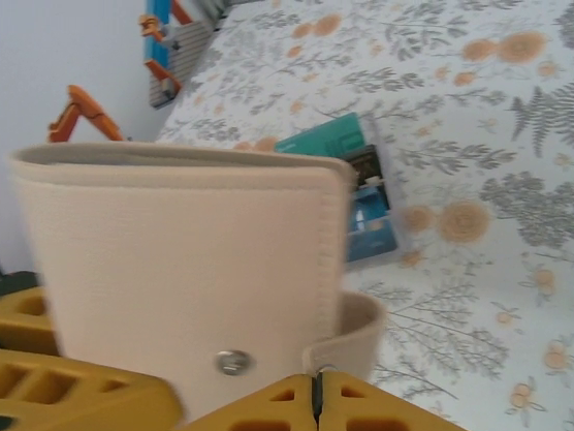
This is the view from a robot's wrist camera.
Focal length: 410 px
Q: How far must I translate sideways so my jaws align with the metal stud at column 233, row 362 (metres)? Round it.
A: 0.02 metres left.
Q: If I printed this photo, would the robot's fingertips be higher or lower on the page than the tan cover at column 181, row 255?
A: In the photo, the robot's fingertips appear lower than the tan cover at column 181, row 255.
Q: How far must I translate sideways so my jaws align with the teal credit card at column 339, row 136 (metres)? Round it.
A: 0.02 metres right.
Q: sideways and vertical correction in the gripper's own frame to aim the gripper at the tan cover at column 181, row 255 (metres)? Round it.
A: It's 0.03 metres left and 0.03 metres up.
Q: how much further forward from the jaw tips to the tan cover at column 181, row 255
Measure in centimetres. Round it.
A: Approximately 1 centimetre.
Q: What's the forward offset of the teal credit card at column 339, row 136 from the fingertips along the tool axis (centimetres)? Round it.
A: Approximately 31 centimetres.
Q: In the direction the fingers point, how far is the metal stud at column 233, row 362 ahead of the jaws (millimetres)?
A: Approximately 10 millimetres.
